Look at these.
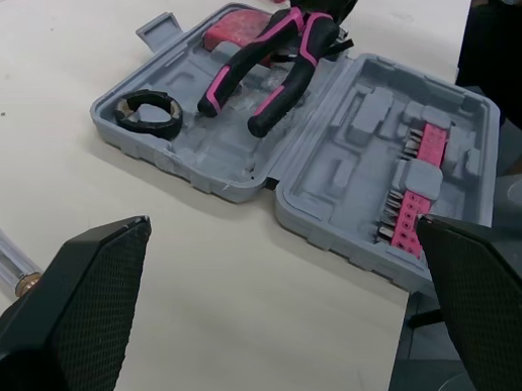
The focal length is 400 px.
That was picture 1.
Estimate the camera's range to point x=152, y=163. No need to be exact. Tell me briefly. 25 centimeters, roughly.
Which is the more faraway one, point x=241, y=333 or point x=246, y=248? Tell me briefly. Point x=246, y=248 is the farther one.
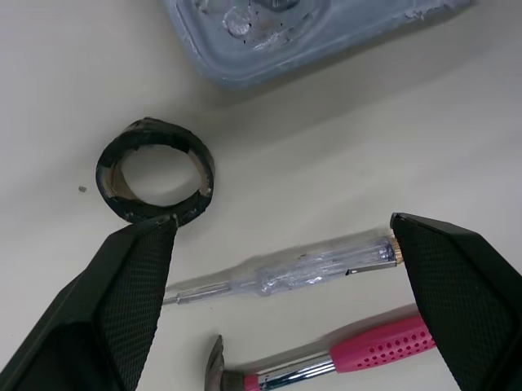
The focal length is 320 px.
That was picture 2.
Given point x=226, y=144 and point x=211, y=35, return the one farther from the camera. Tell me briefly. The more distant is point x=226, y=144.
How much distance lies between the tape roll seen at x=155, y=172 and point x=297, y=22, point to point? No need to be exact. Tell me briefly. Around 8 centimeters, point to point.
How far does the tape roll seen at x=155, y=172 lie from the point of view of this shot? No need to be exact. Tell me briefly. 14 centimeters or so.
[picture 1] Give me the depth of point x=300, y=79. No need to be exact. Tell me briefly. Roughly 24 centimeters.
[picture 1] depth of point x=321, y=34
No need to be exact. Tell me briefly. 26 centimeters.
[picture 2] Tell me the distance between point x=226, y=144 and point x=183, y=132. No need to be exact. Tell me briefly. It comes to 2 centimeters.
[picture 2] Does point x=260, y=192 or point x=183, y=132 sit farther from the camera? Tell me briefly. Point x=260, y=192 is farther.
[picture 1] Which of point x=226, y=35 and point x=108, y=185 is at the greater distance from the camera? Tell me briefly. Point x=226, y=35.
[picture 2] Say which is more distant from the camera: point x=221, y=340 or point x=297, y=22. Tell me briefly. Farther: point x=221, y=340
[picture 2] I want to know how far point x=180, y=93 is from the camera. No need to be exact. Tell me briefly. 13 centimeters or so.
